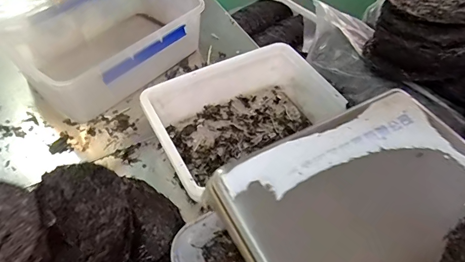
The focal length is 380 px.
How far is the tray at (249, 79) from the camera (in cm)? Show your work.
Endpoints: (165, 153), (309, 62)
True size: about 36.7 cm
Size in the image = sqrt((309 - 165)^2 + (153 - 62)^2) = 170 px
Depth = focal length * true size / size in the image = 380 * 36.7 / 170 = 82.0 cm
